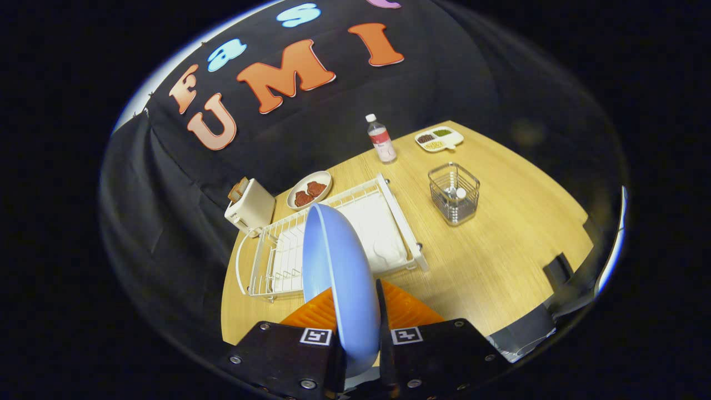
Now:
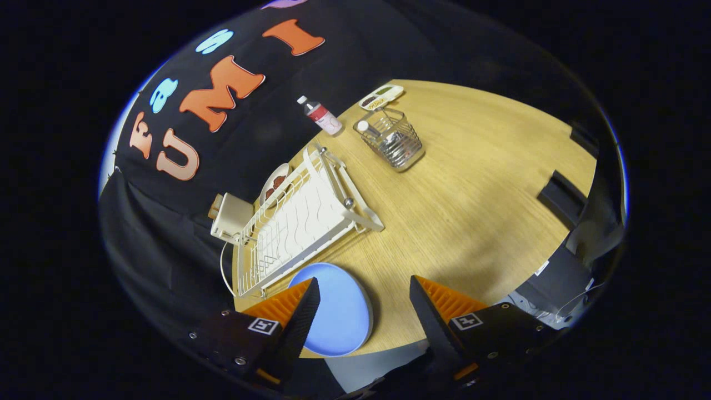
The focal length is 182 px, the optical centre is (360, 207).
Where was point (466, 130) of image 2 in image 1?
[510, 202]
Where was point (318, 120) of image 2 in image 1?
[377, 144]
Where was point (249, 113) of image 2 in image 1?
[306, 107]
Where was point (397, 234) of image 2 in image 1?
[439, 277]
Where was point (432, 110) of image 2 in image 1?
[486, 172]
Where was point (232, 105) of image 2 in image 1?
[292, 94]
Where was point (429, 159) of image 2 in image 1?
[476, 221]
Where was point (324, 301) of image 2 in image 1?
[352, 321]
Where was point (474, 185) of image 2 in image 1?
[505, 251]
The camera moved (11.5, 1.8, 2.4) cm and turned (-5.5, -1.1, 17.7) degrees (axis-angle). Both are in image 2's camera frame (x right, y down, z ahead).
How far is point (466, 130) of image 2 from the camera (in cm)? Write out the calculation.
Same point in image 1: (510, 202)
Lens distortion: too large to triangulate
Estimated depth ~ 25.2 cm
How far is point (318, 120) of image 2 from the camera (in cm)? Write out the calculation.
Same point in image 1: (377, 144)
Lens distortion: too large to triangulate
Estimated depth ~ 47.0 cm
